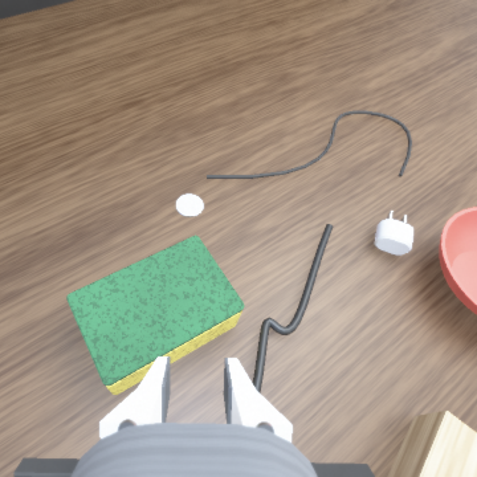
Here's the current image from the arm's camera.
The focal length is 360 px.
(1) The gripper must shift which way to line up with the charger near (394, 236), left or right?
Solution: right
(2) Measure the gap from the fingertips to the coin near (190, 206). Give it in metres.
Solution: 0.204 metres
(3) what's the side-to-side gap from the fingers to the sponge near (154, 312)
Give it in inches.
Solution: 1.1 inches to the left
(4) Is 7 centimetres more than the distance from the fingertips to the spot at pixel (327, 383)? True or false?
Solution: false
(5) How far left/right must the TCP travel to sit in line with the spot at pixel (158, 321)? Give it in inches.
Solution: 1.0 inches to the left
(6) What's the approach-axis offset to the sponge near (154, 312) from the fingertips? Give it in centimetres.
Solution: 8.9 centimetres
